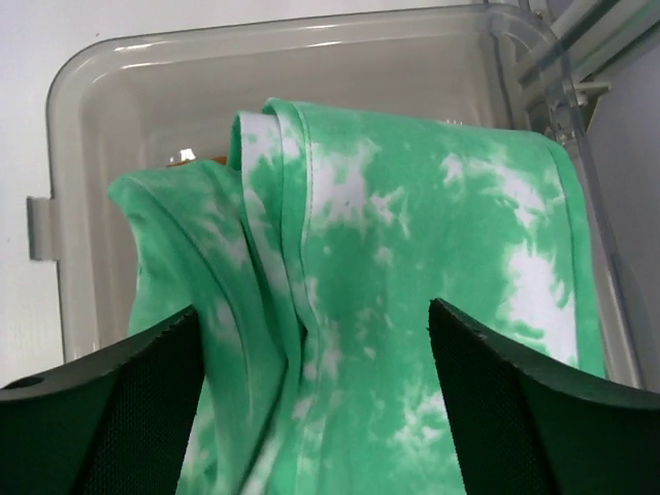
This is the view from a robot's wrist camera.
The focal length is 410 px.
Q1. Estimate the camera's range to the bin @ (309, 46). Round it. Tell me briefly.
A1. About 10 inches from the camera.

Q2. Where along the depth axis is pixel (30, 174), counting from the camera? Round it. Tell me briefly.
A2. 12 inches or so.

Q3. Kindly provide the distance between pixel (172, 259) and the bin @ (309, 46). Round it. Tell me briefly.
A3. 7 inches or so.

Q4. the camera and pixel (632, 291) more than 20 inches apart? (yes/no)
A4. no

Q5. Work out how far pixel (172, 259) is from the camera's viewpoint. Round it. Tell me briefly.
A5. I'd estimate 5 inches.

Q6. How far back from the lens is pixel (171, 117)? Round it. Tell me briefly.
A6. About 11 inches.

